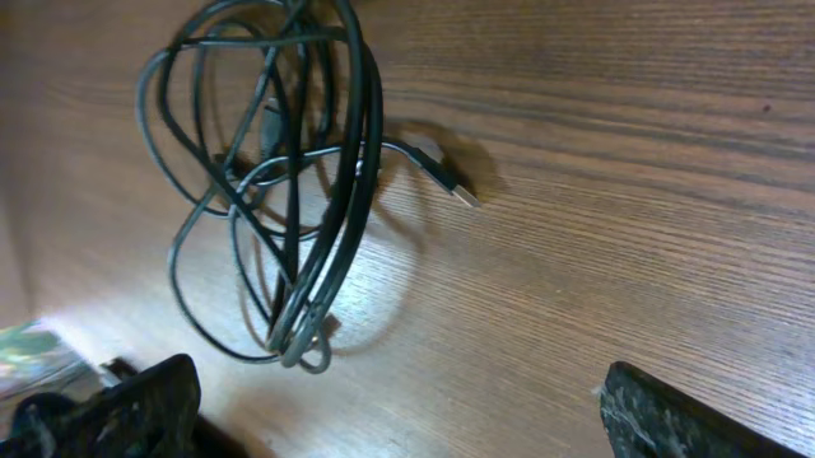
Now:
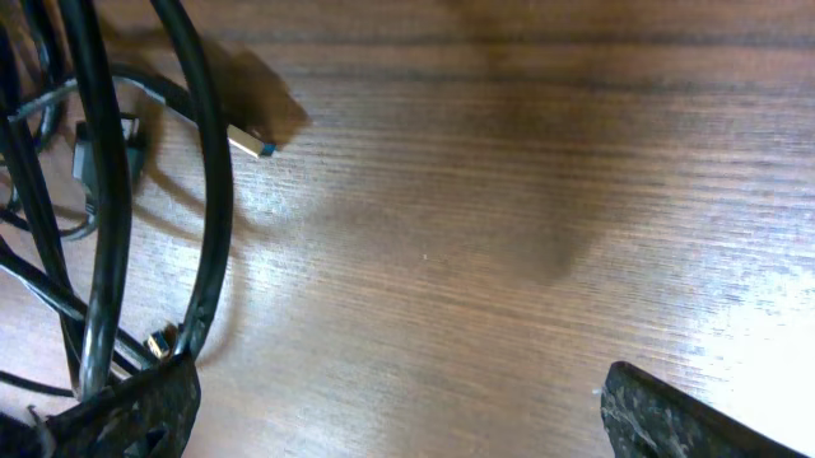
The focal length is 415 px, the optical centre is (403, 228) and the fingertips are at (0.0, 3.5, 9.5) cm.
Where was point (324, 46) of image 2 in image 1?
[521, 147]
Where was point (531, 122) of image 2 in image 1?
[653, 213]
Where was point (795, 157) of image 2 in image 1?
out of view
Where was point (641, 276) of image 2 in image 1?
[719, 328]
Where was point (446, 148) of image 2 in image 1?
[590, 220]
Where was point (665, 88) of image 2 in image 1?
[745, 206]
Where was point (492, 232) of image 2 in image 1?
[612, 280]
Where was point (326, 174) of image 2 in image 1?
[500, 225]
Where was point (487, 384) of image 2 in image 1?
[583, 397]
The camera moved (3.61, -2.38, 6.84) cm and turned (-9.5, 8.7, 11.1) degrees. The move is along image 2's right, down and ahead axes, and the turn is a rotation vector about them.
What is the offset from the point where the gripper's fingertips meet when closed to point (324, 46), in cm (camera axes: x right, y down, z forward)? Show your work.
In image 1: (521, 147)
Lens distortion: small
With the camera's turn undone = (521, 147) rotated by (9.5, -8.7, -11.1) degrees = (435, 60)
Shift in x = 435 - 324 = 111 px
Pixels from centre = 435 - 403 = 32 px
Depth = (focal length * move right - pixels from centre * move ahead) / shift = (415 * 3.61 - 32 * 6.84) / 111 = (1498.15 - 218.88) / 111 = 1279.27 / 111 = 11.5 cm
Right of the camera = (x - centre x) * depth / focal length = (324 - 403) * 11.5 / 415 = -2.2 cm
Down from the camera = (y - centre y) * depth / focal length = (46 - 228) * 11.5 / 415 = -5.0 cm
From the fingertips = (right, down, depth) - fingertips = (-2.2, -5.0, 11.5) - (0.0, 3.5, 9.5) = (-2.2, -8.5, 2.0) cm
Is that point where the fingertips would close? no
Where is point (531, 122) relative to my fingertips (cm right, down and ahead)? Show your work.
In image 1: (653, 213)
Lens distortion: small, but there's too little parallax to triangulate reliably
Depth ~ 10.1 cm
Right of the camera = (x - centre x) * depth / focal length = (531 - 403) * 10.1 / 415 = 3.1 cm
Down from the camera = (y - centre y) * depth / focal length = (122 - 228) * 10.1 / 415 = -2.6 cm
From the fingertips = (right, down, depth) - fingertips = (3.1, -2.6, 10.1) - (0.0, 3.5, 9.5) = (3.1, -6.1, 0.6) cm
Is that point where the fingertips would close? no
